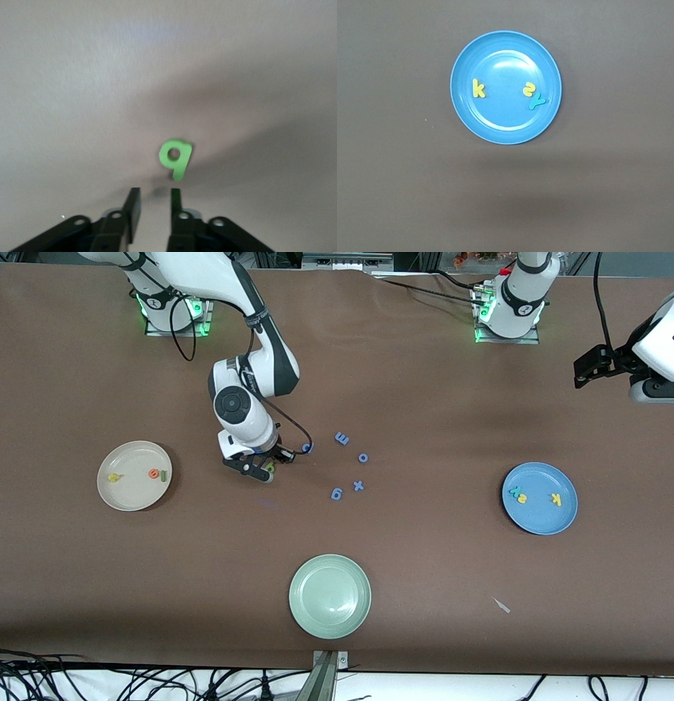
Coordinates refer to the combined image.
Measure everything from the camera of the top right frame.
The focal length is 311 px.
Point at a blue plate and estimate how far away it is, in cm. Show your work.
Position in the image: (468, 112)
Edge pixels: (506, 30), (506, 144)
Size in the image = 144 - 30 = 114 px
Actual size ≈ 19.9 cm
Distance from the camera = focal length × actual size / size in the image = 311 × 19.9 / 114 = 54.3 cm
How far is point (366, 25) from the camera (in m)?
0.549
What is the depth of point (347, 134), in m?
0.596
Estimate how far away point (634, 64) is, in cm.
55.3
